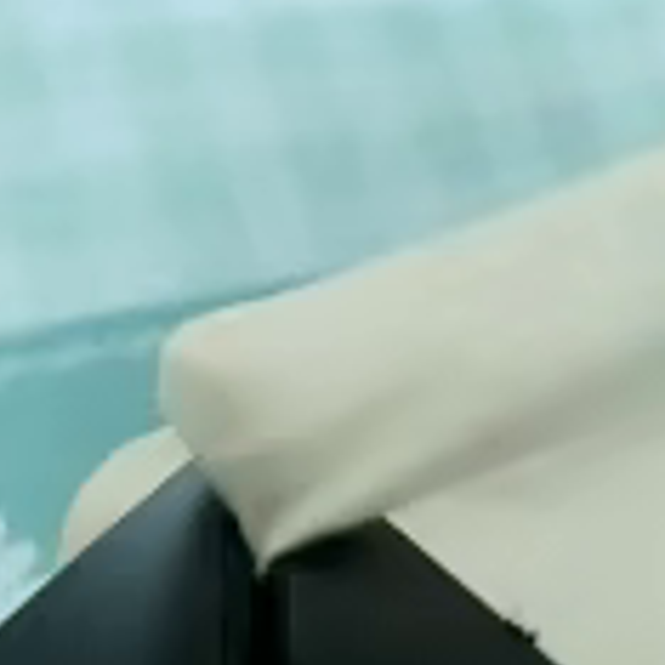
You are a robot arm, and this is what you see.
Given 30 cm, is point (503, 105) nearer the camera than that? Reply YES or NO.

NO

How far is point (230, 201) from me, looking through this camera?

From the viewpoint of this photo, point (230, 201) is 67.4 cm away.

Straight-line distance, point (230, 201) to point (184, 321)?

Between point (230, 201) and point (184, 321), the distance is 6.9 cm.

